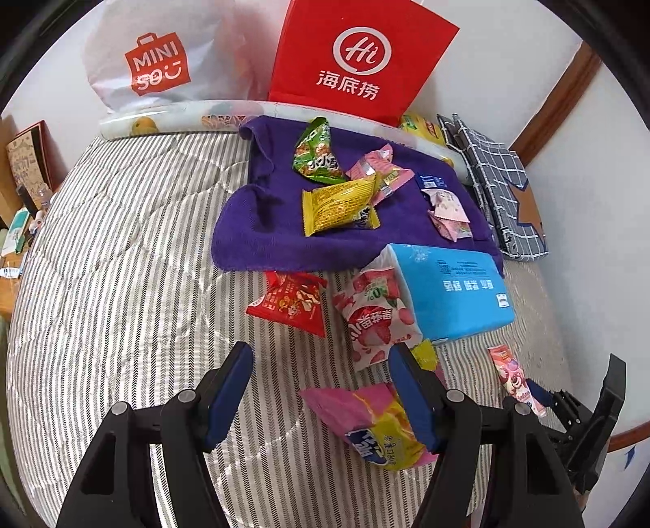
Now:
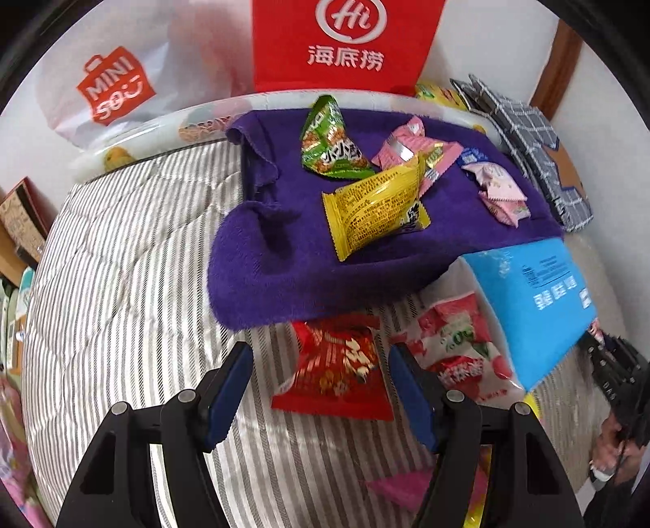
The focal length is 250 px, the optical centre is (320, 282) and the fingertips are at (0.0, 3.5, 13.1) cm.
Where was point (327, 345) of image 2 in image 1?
[288, 282]
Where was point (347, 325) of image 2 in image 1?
[304, 276]
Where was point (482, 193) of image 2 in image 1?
[430, 212]
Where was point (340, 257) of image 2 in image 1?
[306, 234]
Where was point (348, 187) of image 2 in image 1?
[322, 189]
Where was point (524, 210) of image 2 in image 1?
[467, 231]
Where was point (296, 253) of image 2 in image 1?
[277, 227]
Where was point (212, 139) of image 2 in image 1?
[226, 130]
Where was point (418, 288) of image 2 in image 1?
[360, 267]
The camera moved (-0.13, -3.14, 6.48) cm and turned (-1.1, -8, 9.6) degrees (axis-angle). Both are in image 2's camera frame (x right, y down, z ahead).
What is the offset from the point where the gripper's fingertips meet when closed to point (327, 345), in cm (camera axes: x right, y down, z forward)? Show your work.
Match in image 1: (288, 282)
Lens distortion: small
With the camera's turn undone = (288, 282) rotated by (1.1, 8, -9.6) degrees = (323, 280)
Disparity in y = 280 - 345 = -65 px
Pixels from centre = 280 - 282 = -2 px
Depth = (focal length * move down - pixels from centre * move ahead) / disparity = (250 * (-3.14) - (-2) * 6.48) / (-65) = (-785 - (-12.96)) / (-65) = -772.04 / (-65) = 11.9 cm
Right of the camera = (x - centre x) * depth / focal length = (327 - 320) * 11.9 / 250 = 0.3 cm
Down from the camera = (y - centre y) * depth / focal length = (345 - 282) * 11.9 / 250 = 3.0 cm
Offset = (right, down, depth) - fingertips = (0.3, 3.0, 11.9) - (0.0, 3.5, 13.1) = (0.3, -0.5, -1.2) cm
Would closing now pinch that exact spot? yes
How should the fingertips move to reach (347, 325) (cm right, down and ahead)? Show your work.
Match in image 1: (304, 276)
Lens distortion: small
With the camera's turn undone = (304, 276) rotated by (1.1, 8, -9.6) degrees = (338, 271)
Disparity in y = 271 - 325 = -54 px
Pixels from centre = 271 - 282 = -11 px
Depth = (focal length * move down - pixels from centre * move ahead) / disparity = (250 * (-3.14) - (-11) * 6.48) / (-54) = (-785 - (-71.28)) / (-54) = -713.72 / (-54) = 13.2 cm
Right of the camera = (x - centre x) * depth / focal length = (347 - 320) * 13.2 / 250 = 1.4 cm
Down from the camera = (y - centre y) * depth / focal length = (325 - 282) * 13.2 / 250 = 2.3 cm
Offset = (right, down, depth) - fingertips = (1.4, 2.3, 13.2) - (0.0, 3.5, 13.1) = (1.4, -1.2, 0.1) cm
Would closing now pinch that exact spot? maybe
